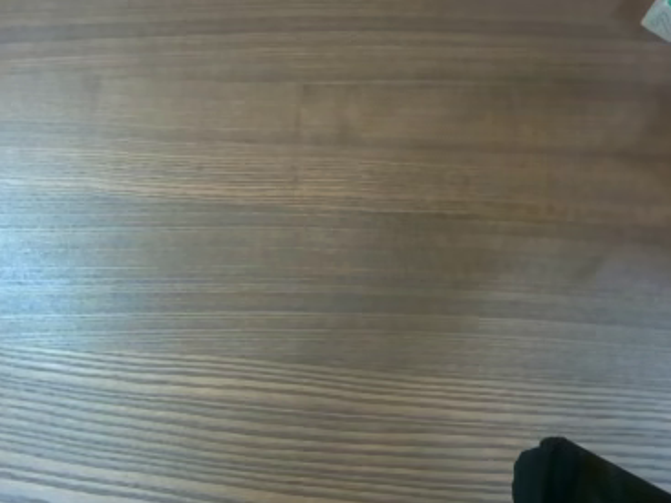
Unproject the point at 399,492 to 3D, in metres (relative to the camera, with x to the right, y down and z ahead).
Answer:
(0.045, 0.176, 0.441)

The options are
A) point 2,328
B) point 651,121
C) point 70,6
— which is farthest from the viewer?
point 651,121

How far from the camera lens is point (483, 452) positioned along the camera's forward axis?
1.488 ft

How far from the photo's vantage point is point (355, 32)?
501 millimetres

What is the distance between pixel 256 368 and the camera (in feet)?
1.454

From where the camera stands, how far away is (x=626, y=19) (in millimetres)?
532

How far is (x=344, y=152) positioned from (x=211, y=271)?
0.466 ft

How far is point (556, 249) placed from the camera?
1.602 feet

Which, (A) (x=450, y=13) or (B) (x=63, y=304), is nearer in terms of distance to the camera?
(B) (x=63, y=304)

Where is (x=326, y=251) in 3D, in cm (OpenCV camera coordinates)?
(-0.9, 0.0, 46.5)

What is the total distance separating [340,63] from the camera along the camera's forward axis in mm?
495

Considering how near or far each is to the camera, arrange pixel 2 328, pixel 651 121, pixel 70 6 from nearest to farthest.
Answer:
1. pixel 2 328
2. pixel 70 6
3. pixel 651 121

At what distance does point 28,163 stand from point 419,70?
0.327 meters

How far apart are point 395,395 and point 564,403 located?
12.5 centimetres

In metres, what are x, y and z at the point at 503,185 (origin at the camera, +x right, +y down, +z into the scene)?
(0.130, -0.052, 0.493)

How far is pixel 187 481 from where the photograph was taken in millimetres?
423

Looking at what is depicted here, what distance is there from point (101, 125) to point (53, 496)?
0.949 ft

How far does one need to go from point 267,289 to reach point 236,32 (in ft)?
0.711

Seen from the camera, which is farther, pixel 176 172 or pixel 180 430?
pixel 176 172

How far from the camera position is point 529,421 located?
462mm

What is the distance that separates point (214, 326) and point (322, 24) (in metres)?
0.264

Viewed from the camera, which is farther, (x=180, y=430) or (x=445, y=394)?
(x=445, y=394)

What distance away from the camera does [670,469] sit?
46.9 cm
